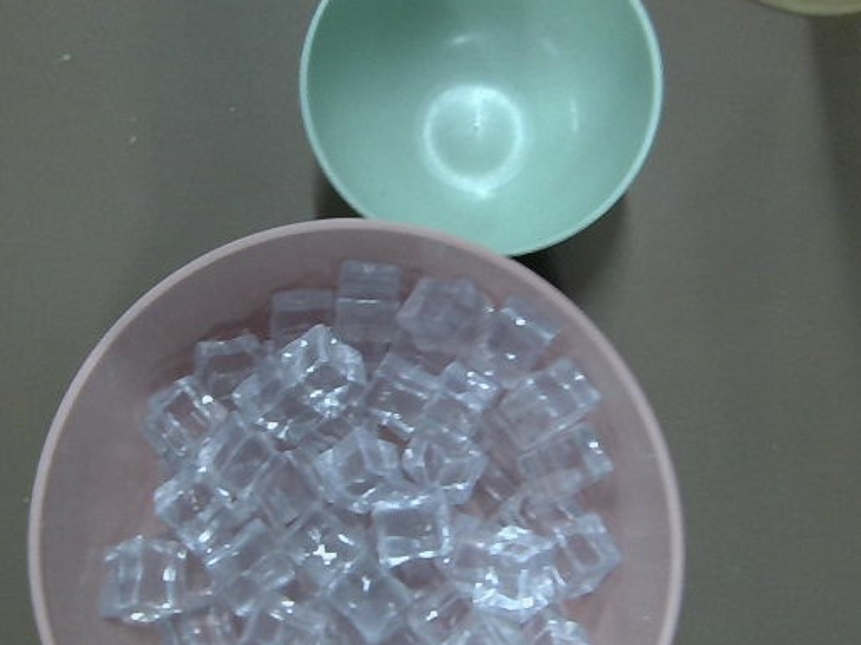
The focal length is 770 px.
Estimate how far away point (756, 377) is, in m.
0.334
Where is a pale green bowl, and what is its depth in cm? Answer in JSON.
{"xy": [483, 77], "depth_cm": 34.3}
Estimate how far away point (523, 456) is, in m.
0.281
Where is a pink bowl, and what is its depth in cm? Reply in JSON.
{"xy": [91, 501], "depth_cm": 26.2}
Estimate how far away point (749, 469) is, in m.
0.331
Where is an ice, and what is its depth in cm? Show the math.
Pixel: (300, 309)
Edge pixels: (270, 317), (332, 317)
Size in the image = 332 - 270 = 62 px
Physical size ~ 2.3 cm
Distance = focal length * physical size / size in the image = 770 * 2.3 / 62 = 28.6 cm
